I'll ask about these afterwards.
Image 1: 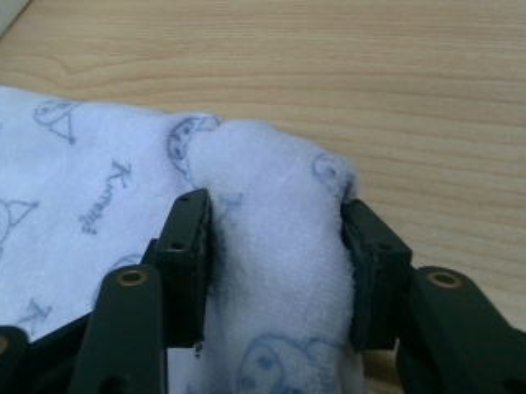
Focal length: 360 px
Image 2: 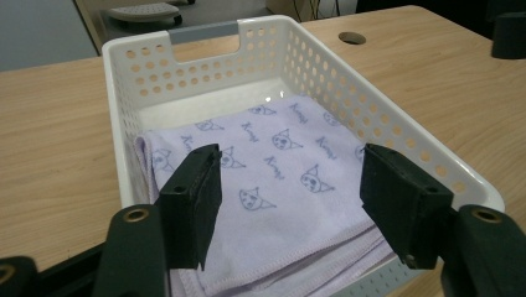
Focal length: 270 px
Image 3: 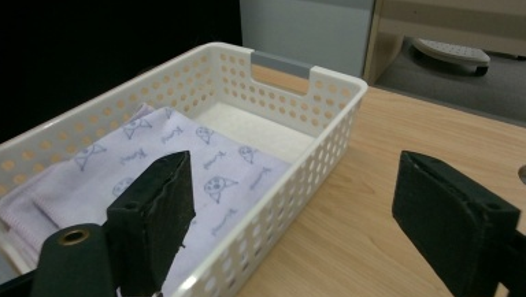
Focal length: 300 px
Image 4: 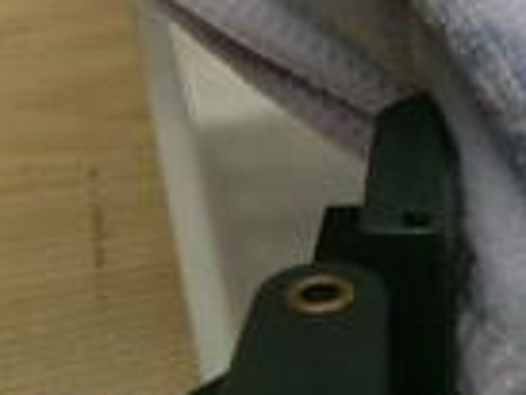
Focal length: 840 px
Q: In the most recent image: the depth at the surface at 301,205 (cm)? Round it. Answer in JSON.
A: {"value_cm": 23}
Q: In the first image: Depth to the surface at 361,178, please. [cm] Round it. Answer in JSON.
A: {"value_cm": 12}
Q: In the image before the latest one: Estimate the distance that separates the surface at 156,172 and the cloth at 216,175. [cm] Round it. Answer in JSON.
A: {"value_cm": 20}
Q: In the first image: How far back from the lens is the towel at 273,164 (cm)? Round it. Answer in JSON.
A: {"value_cm": 8}
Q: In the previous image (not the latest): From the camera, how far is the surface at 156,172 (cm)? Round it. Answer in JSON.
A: {"value_cm": 8}
